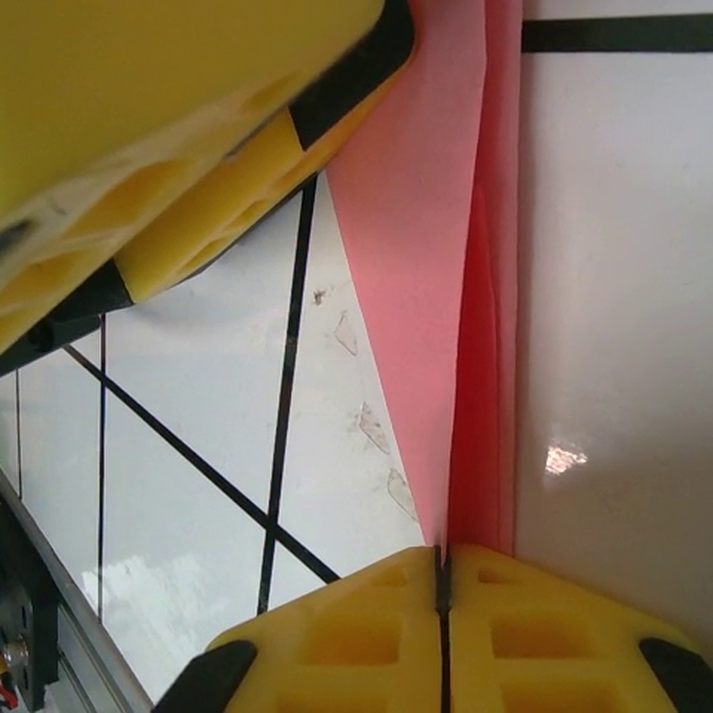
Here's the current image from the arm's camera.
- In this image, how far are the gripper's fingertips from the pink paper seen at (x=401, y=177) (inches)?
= 2.5
